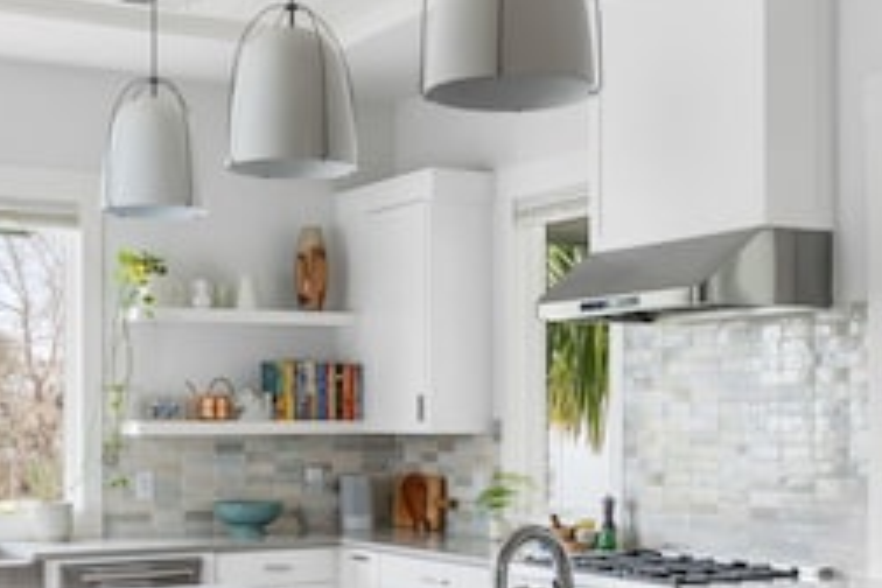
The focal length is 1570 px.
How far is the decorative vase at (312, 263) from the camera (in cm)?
662.5
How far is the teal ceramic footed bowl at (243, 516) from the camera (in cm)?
639.1
